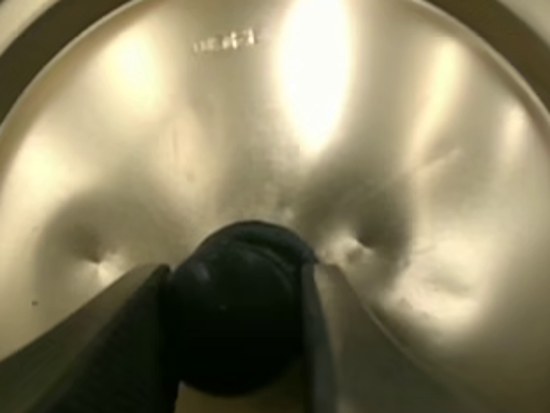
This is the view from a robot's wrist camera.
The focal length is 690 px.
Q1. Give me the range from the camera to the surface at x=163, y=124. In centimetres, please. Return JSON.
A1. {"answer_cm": 16.1}

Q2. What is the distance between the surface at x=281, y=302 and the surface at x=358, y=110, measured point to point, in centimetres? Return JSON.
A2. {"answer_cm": 4.9}

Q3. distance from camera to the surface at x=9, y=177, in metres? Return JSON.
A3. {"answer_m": 0.168}

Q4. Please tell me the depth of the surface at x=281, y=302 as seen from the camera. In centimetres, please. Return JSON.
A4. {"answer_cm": 12.9}

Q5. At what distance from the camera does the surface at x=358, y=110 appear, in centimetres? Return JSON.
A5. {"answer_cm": 15.3}

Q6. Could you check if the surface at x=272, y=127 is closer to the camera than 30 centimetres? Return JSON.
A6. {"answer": true}

